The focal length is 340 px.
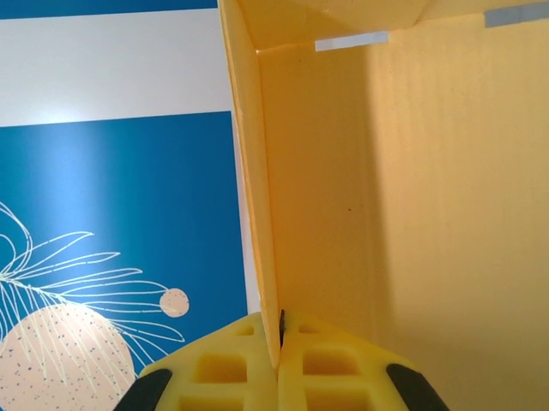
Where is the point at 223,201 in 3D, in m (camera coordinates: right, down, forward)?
(-0.062, -0.004, 0.409)

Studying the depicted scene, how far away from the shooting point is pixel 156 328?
41.3 cm

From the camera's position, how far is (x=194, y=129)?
1.330 ft

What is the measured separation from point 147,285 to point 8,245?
6.85 inches

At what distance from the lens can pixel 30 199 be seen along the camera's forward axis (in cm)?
40.2

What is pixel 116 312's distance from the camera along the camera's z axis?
41.0 cm

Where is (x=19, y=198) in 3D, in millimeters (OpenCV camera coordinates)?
(-308, -8, 402)

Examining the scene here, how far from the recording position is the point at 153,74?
1.318 feet

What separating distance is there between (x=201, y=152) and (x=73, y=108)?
16.2 centimetres

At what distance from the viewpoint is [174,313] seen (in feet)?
1.354

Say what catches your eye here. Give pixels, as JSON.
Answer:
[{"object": "yellow paper box", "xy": [412, 214]}]

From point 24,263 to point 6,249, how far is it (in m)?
0.027

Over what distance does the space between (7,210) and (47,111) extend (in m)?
0.128

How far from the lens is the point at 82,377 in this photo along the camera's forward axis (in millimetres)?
412

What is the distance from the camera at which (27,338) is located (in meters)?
0.409
